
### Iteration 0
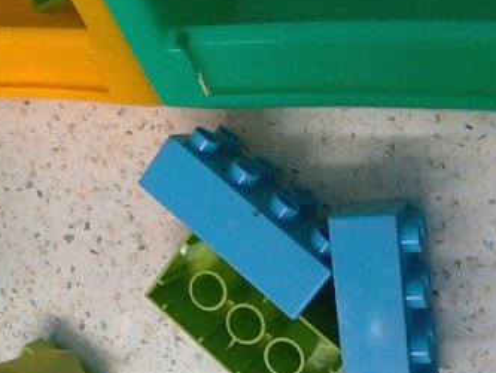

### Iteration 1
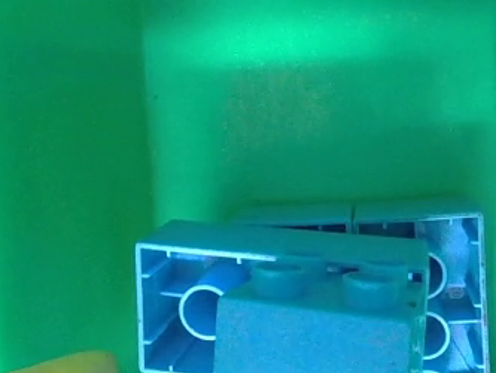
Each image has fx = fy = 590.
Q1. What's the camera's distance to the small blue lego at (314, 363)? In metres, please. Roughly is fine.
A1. 0.11 metres

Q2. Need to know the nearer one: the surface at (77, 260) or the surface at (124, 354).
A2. the surface at (77, 260)

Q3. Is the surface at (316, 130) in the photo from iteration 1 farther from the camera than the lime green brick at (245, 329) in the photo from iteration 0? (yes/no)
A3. no

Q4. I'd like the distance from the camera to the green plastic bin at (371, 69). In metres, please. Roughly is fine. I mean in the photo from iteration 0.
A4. 0.14 metres

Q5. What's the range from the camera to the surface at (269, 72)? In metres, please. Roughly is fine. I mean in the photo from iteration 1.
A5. 0.16 metres

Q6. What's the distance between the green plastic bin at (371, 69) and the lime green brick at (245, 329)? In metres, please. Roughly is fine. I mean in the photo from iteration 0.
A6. 0.09 metres

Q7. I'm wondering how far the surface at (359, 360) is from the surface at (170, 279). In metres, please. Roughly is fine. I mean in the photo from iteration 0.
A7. 0.07 metres

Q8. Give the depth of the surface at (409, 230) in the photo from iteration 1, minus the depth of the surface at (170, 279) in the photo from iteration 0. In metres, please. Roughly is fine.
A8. -0.06 metres

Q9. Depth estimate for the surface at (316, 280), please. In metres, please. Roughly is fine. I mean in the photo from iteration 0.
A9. 0.17 metres

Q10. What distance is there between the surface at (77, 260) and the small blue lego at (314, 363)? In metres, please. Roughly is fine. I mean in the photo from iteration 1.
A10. 0.06 metres

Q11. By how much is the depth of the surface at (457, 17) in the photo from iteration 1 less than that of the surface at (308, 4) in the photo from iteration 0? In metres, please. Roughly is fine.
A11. 0.04 metres

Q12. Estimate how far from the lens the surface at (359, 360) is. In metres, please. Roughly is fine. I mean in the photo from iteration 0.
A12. 0.16 metres

